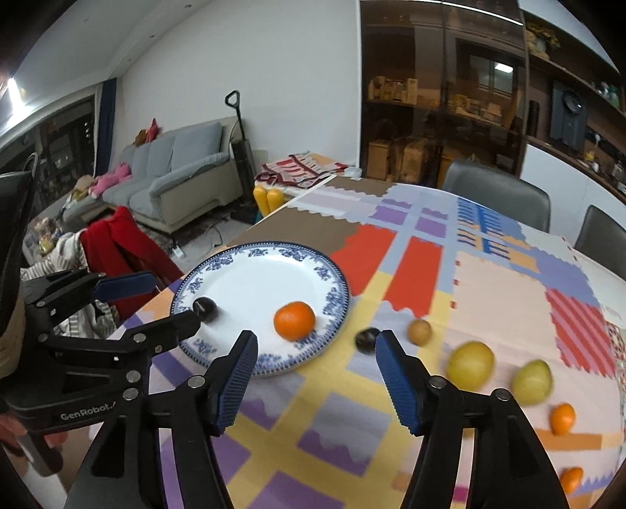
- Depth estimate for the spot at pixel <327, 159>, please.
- About 151.8 centimetres
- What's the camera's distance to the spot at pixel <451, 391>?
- About 6.8 centimetres
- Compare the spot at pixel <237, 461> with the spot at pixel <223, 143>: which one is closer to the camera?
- The spot at pixel <237, 461>
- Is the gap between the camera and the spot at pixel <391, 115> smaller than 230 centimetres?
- Yes
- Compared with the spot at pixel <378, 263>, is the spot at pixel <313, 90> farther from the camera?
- Yes
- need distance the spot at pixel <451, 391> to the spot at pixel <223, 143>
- About 226.7 centimetres
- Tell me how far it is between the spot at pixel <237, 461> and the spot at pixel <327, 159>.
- About 165.4 centimetres
